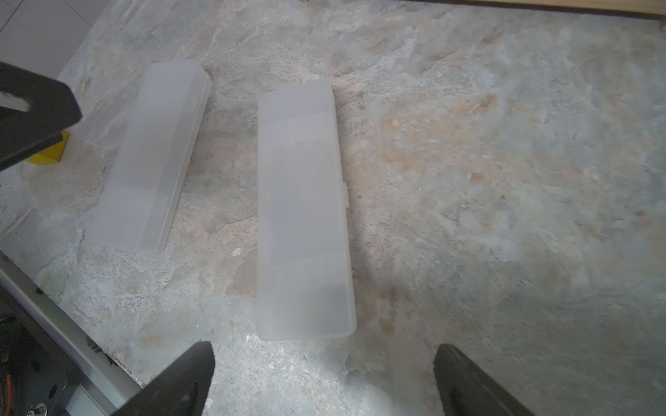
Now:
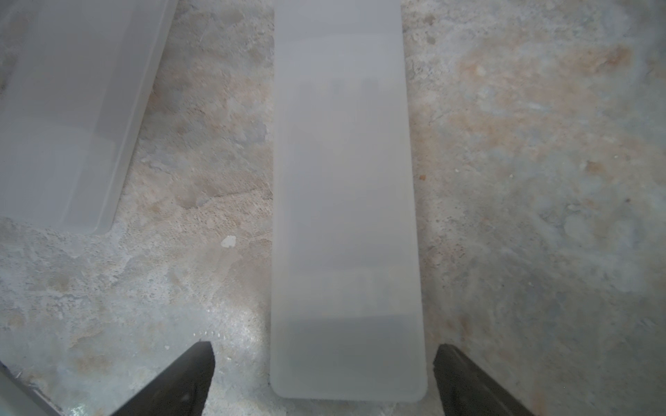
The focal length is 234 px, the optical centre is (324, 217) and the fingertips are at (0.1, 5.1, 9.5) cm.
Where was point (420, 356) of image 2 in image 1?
[348, 306]
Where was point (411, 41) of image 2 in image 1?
[349, 109]
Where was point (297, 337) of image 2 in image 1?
[276, 307]
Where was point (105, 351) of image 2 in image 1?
[159, 331]
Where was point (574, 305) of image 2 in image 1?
[470, 274]
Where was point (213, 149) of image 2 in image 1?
[226, 193]
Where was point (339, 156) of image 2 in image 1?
[301, 189]
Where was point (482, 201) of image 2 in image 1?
[401, 208]
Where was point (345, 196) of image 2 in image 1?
[305, 213]
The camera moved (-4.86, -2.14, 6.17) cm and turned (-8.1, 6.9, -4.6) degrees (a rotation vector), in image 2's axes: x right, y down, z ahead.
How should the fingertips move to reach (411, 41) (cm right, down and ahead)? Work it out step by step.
In image 1: (349, 109)
Lens distortion: small
Without the rotation = (349, 109) rotated by (8.1, -6.9, 4.6) degrees = (332, 68)
Disparity in x = 332 - 411 = -79 px
Pixels from centre = 332 - 324 = 8 px
Depth = (focal length × move right - pixels from centre × move ahead) / disparity = (234 × (-4.86) - 8 × 6.17) / (-79) = (-1137.24 - 49.36) / (-79) = -1186.6 / (-79) = 15.0 cm
Right of the camera ≈ 5.6 cm
Down from the camera ≈ -10.5 cm
From the fingertips = (right, down, depth) - fingertips = (5.6, -10.5, 15.0) - (0.1, 5.1, 9.5) = (5.5, -15.6, 5.5) cm
Between the fingers? no
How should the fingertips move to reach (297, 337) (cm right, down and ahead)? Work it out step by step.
In image 1: (276, 307)
Lens distortion: small
Without the rotation = (276, 307) rotated by (8.1, -6.9, 4.6) degrees = (243, 268)
Disparity in y = 268 - 337 = -69 px
Pixels from centre = 268 - 217 = 51 px
Depth = (focal length × move down - pixels from centre × move ahead) / disparity = (234 × (-2.14) - 51 × 6.17) / (-69) = (-500.76 - 314.67) / (-69) = -815.43 / (-69) = 11.8 cm
Right of the camera ≈ -1.3 cm
Down from the camera ≈ 5.7 cm
From the fingertips = (right, down, depth) - fingertips = (-1.3, 5.7, 11.8) - (0.1, 5.1, 9.5) = (-1.4, 0.6, 2.3) cm
Between the fingers? no
